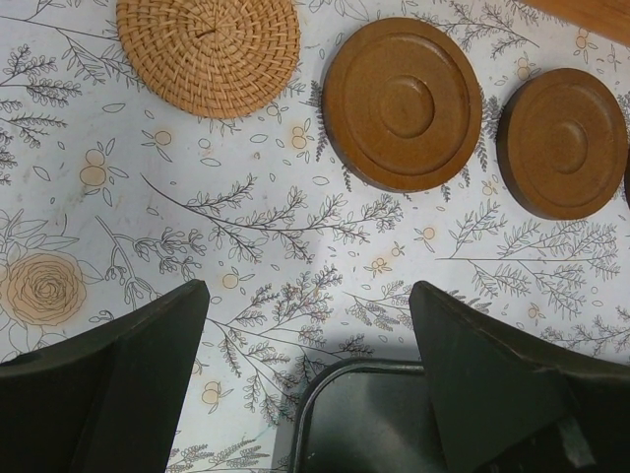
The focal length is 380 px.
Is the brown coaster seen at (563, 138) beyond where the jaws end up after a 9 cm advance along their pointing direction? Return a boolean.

True

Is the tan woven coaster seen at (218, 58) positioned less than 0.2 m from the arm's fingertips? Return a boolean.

True

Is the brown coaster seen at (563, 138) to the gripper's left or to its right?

To reach the brown coaster seen at (563, 138), the hand has to go right.

